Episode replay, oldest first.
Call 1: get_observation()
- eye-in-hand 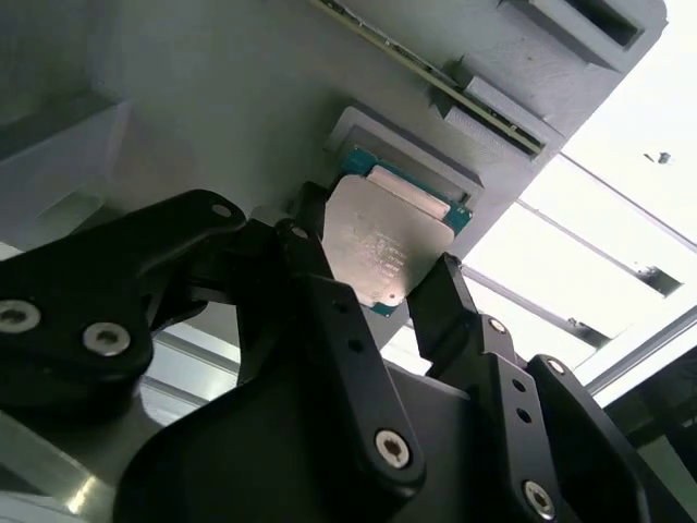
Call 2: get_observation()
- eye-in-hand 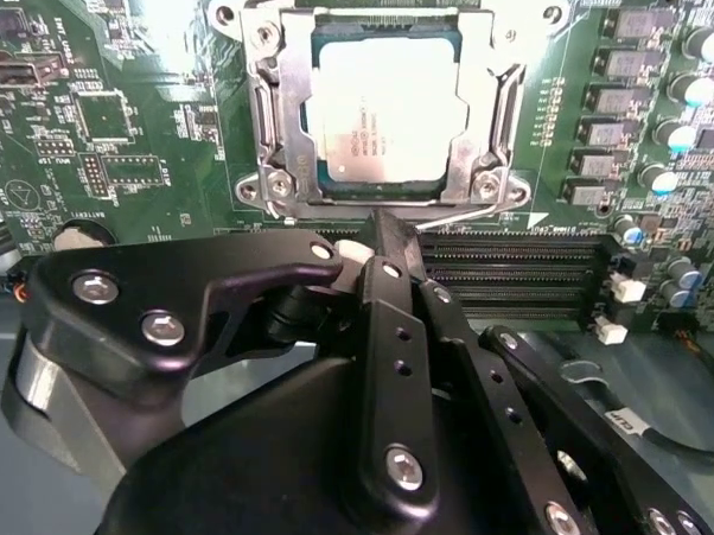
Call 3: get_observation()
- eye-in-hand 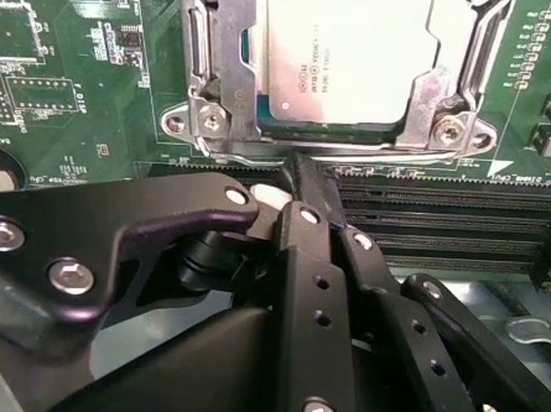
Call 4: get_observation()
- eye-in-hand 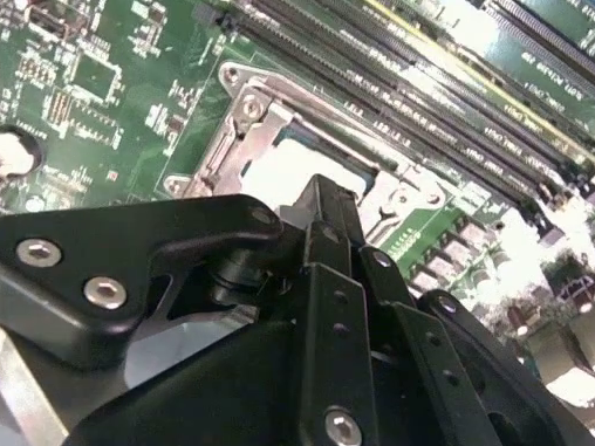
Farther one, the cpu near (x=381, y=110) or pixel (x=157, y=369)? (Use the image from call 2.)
The cpu near (x=381, y=110)
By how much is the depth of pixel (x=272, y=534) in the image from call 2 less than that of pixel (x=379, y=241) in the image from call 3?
12.5 centimeters
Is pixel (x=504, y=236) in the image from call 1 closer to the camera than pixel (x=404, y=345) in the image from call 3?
No
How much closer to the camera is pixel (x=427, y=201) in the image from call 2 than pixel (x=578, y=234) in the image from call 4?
3.4 centimeters
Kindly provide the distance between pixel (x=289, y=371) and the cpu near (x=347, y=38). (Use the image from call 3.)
9.1 centimeters
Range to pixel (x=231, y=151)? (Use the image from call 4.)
18.5 centimeters
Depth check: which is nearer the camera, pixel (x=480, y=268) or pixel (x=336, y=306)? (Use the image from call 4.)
Pixel (x=336, y=306)
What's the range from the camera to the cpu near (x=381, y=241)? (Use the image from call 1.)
14.1 centimeters
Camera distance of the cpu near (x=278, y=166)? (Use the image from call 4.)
18.5 centimeters
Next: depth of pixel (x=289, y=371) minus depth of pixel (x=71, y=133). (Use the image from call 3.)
-9.0 centimeters
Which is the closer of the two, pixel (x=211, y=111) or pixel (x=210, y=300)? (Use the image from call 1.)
Pixel (x=210, y=300)
